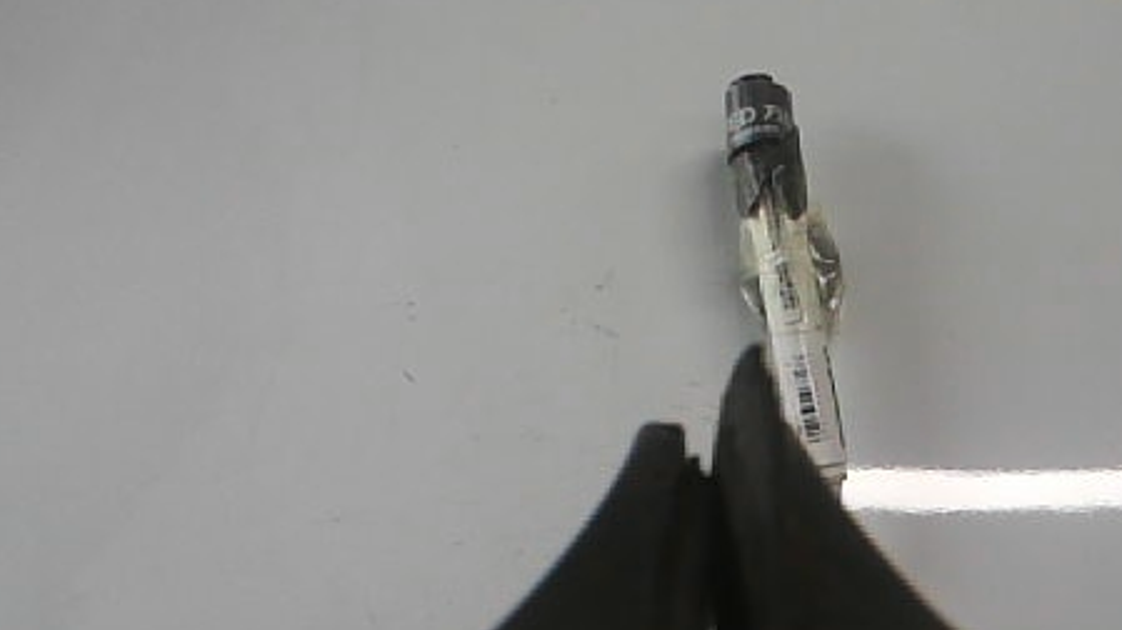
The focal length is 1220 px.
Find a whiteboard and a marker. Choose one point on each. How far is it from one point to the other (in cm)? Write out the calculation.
Whiteboard: pixel (296, 136), depth: about 37.5 cm
Marker: pixel (785, 266), depth: about 33.8 cm
Offset across the image: about 15.3 cm
Depth offset = 37.5 - 33.8 = 3.7 cm
Total distance = sqrt(offset across the image^2 + depth offset^2) = sqrt(15.3^2 + 3.7^2) = 15.7 cm
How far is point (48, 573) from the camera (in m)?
0.341
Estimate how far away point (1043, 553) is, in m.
0.339
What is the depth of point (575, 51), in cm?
38.2
